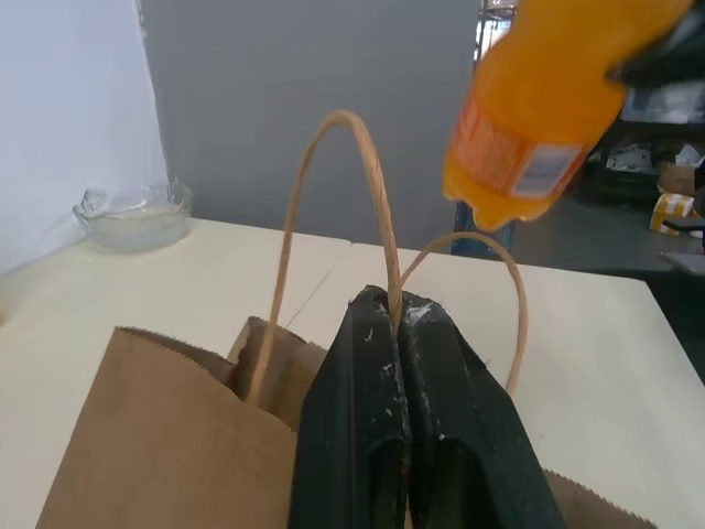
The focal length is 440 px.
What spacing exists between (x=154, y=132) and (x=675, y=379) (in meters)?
0.877

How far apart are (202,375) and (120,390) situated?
3.4 centimetres

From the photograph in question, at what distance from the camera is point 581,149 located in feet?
0.570

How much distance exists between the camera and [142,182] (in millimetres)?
821

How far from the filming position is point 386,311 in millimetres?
84

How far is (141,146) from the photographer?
801mm

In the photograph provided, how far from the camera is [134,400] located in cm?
12.7

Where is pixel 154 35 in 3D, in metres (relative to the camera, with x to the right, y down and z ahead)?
(-0.340, -0.399, 0.746)

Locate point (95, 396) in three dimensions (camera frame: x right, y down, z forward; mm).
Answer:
(-80, 41, 135)

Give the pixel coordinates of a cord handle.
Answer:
(381, 207)

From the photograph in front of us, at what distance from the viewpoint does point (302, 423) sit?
0.064 metres

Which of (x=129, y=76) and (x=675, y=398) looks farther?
(x=129, y=76)

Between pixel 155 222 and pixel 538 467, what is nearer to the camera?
pixel 538 467

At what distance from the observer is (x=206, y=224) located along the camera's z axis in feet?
2.465

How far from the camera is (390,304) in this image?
86 millimetres

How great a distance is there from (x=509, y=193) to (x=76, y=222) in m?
0.714

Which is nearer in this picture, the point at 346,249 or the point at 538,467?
the point at 538,467

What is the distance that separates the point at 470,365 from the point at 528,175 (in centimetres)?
13.7
